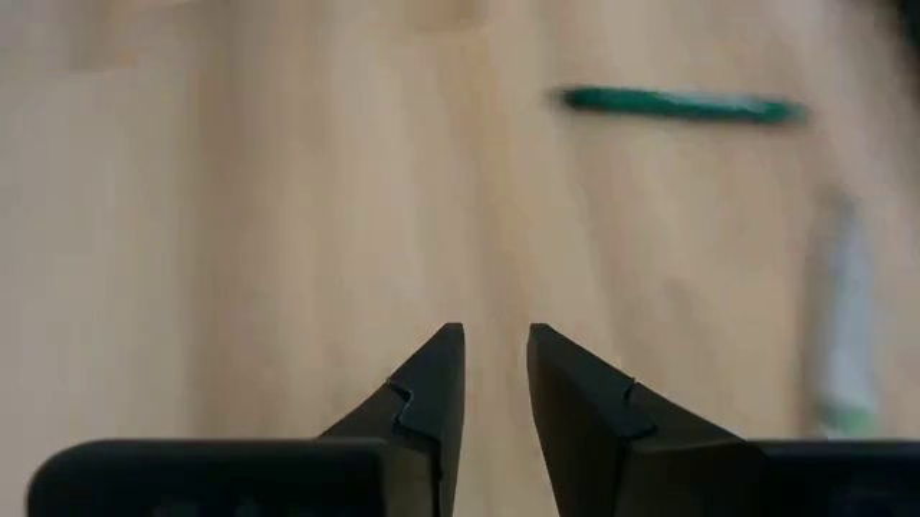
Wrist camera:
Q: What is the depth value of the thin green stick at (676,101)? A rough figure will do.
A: 0.17 meters.
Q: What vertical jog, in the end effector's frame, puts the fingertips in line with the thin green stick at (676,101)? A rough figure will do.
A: Up by 0.05 meters.
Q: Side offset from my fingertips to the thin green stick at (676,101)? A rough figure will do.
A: Right by 0.07 meters.
